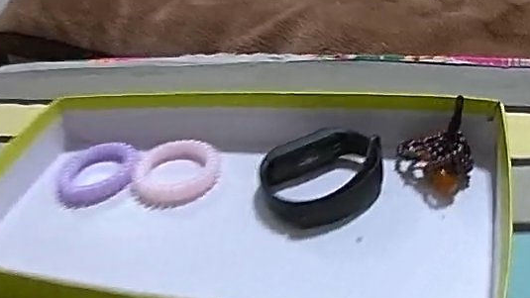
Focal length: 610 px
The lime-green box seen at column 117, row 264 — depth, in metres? 0.288 m
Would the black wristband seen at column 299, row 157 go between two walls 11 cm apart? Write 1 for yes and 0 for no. 1
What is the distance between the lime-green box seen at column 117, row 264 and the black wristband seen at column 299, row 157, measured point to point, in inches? 4.2 in
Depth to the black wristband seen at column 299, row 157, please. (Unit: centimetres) 31.5 cm
